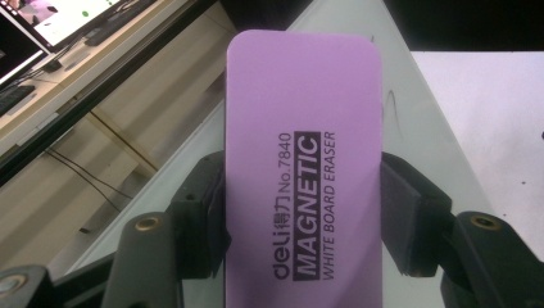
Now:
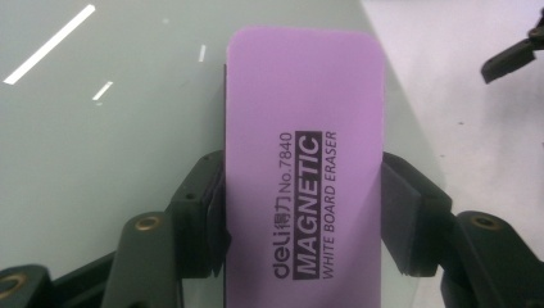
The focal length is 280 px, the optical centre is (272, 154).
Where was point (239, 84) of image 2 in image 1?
moved
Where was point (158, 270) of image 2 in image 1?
on the gripper
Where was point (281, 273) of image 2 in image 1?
moved
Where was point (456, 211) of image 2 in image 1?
hidden
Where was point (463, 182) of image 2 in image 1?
[529, 245]
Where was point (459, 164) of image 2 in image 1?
[524, 225]
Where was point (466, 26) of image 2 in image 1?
[525, 81]
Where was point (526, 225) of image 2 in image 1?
out of view
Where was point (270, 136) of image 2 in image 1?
moved
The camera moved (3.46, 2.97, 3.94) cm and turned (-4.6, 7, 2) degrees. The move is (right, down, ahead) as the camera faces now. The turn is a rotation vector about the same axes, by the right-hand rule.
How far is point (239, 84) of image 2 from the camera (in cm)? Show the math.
Same point in image 1: it moved, so can't triangulate
Depth by eye ≈ 8.6 cm
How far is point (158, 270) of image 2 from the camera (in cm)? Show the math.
Same point in image 1: it moves with the camera, so can't triangulate
Depth by eye ≈ 5.3 cm
